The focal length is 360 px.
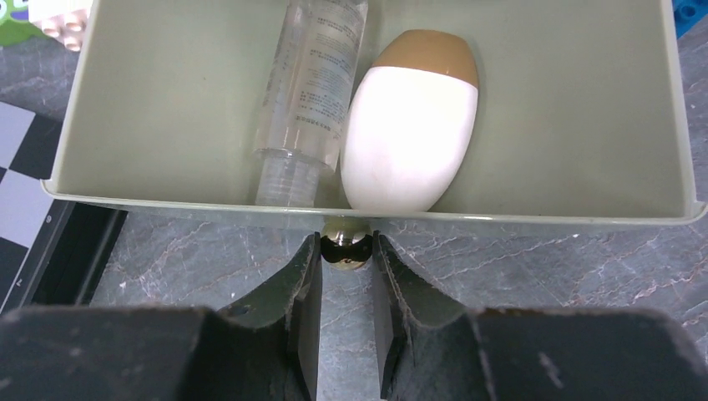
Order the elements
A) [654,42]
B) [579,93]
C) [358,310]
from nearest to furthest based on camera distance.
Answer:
[654,42] → [579,93] → [358,310]

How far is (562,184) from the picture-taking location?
0.15 metres

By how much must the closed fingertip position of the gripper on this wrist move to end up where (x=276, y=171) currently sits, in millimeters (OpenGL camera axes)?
(-33, 31, -17)

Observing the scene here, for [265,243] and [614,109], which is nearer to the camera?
[614,109]

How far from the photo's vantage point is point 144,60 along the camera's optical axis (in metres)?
0.16

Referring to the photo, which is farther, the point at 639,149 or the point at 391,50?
the point at 391,50

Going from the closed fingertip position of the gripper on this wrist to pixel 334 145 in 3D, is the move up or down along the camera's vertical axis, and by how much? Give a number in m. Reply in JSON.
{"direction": "up", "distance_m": 0.043}

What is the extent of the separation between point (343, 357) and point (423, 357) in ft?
0.53

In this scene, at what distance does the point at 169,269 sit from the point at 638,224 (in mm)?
230

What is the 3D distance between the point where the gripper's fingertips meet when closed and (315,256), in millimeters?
34

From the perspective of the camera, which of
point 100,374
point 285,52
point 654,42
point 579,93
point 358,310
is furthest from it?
point 358,310

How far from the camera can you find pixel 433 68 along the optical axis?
0.17 metres

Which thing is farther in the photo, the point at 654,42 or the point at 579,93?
the point at 579,93

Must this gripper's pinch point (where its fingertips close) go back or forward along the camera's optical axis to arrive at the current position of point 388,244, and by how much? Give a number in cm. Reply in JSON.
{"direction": "back", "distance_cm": 2.0}

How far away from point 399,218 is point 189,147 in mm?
114

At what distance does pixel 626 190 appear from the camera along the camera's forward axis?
0.12 meters

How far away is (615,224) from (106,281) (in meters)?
0.26

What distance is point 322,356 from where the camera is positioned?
200mm

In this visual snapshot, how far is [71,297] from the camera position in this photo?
0.21 metres

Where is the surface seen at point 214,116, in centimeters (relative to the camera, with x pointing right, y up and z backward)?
(-7.3, 4.5, -19.0)

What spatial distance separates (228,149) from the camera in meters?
0.20

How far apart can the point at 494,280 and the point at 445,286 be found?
2.7cm

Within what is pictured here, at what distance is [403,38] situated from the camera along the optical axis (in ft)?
0.61

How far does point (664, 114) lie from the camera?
113mm

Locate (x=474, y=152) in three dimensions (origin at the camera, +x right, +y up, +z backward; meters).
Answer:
(0.065, 0.026, -0.190)

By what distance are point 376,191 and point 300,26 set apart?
3.44 inches

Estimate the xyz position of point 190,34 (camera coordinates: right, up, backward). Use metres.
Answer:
(-0.081, 0.084, -0.180)
